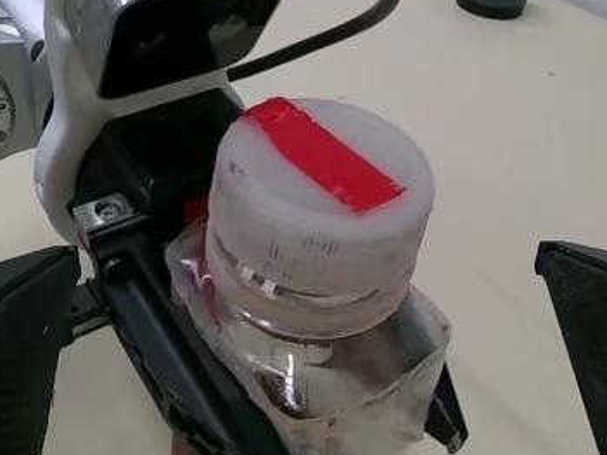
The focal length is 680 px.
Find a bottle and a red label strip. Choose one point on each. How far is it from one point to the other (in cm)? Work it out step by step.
Bottle: at (291, 281), depth: about 11.5 cm
Red label strip: at (303, 140), depth: about 12.3 cm
Gap across the image: about 2.4 cm
Depth gap = 12.3 - 11.5 = 0.8 cm
Distance = sqrt(gap across the image^2 + depth gap^2) = sqrt(2.4^2 + 0.8^2) = 2.5 cm
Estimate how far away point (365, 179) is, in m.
0.116
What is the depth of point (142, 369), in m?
0.149
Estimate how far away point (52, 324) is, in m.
0.092
